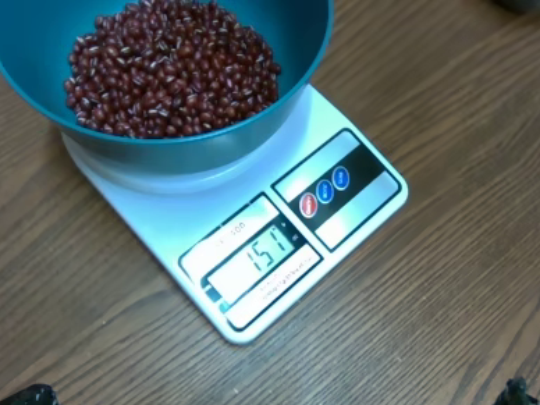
At its longest, the display @ [267, 249] measures roughly 5 cm.
From the image, the width of the display @ [267, 249] is estimated at 2 cm.
The z-distance from the camera to the white scale is 27 cm.
